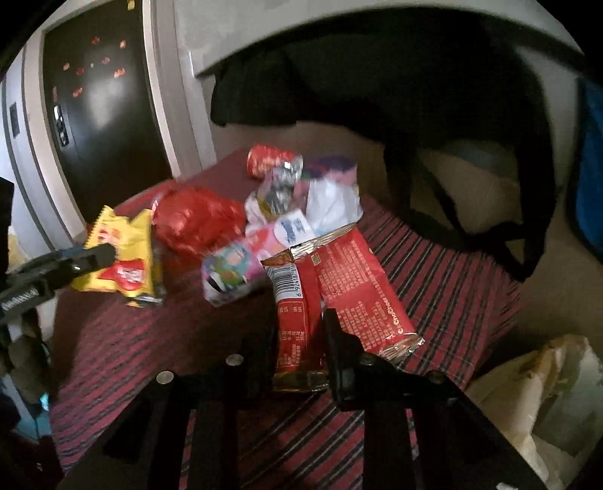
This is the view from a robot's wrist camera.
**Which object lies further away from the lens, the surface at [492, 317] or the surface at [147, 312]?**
My answer is the surface at [147, 312].

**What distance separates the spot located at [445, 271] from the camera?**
Its depth is about 20.7 centimeters.

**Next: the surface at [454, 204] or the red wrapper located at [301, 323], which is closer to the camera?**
The red wrapper located at [301, 323] sits closer.

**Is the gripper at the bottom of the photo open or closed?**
Mostly closed, around a red packet

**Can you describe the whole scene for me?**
A surface covered in dark red striped cloth holds a pile of crumpled wrappers and bags, along with a red can. Black gripper jaws are at a red packet in front, and another robot arm or gripper on the left is by a yellow packet. A dark door, a black bag with straps and a pale plastic bag are around the surface.

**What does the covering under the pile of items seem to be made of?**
It seems to be made of woven fabric.

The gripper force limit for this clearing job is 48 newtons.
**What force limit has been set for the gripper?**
The gripper force limit is 48 newtons.

